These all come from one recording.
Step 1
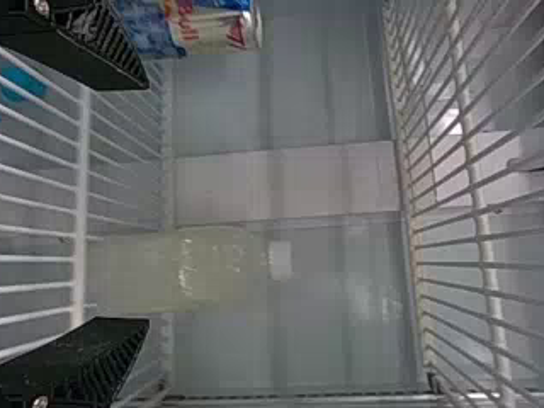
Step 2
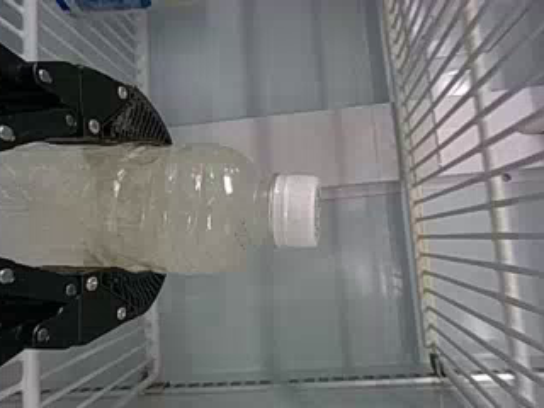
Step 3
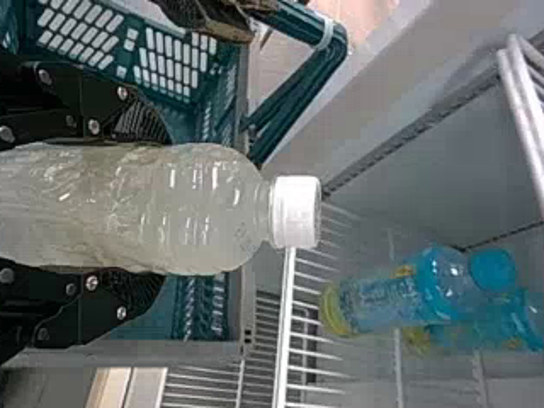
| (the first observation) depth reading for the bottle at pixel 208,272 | 27.4 centimetres |
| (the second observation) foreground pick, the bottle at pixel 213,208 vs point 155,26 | the bottle at pixel 213,208 |
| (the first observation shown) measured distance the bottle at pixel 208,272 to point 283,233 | 17.2 centimetres |
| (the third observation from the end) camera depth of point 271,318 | 42.0 centimetres |
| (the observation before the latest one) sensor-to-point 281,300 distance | 38.8 centimetres |
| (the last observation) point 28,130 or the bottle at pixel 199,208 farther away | the bottle at pixel 199,208 |
